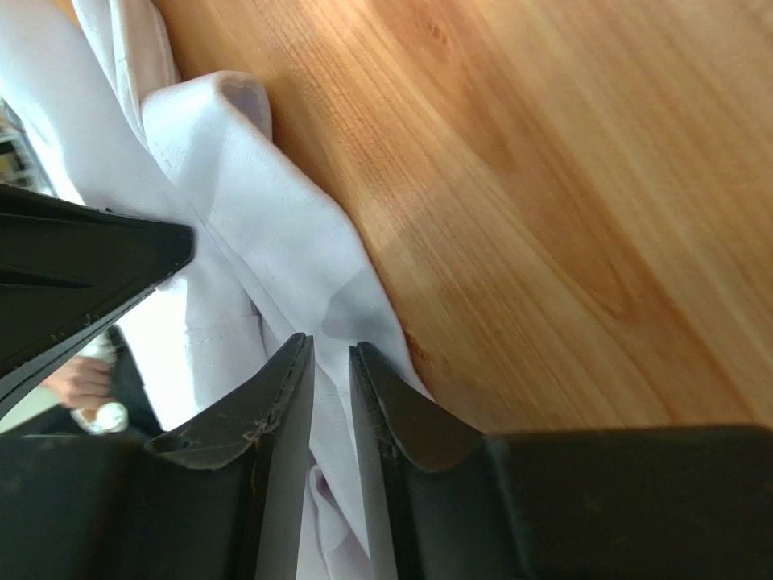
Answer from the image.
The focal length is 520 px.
From the jaws, how far left or right is the white cloth at column 155, row 142, in cm?
The off-center distance of the white cloth at column 155, row 142 from the gripper centerline is 4.8 cm left.

From the tips of the fingers, how far forward along the approach axis is the white cloth at column 155, row 142, in cm?
In the pointing direction, the distance still to close between the jaws and the white cloth at column 155, row 142 is 3.5 cm.

